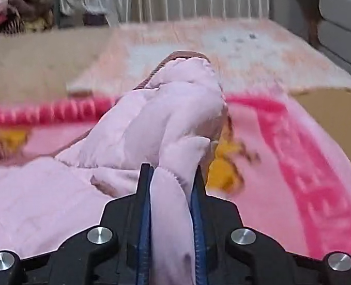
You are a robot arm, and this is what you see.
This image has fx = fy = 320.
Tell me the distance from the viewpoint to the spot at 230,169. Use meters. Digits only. 0.480
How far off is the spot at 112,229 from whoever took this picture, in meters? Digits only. 0.081
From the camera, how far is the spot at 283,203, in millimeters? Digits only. 402
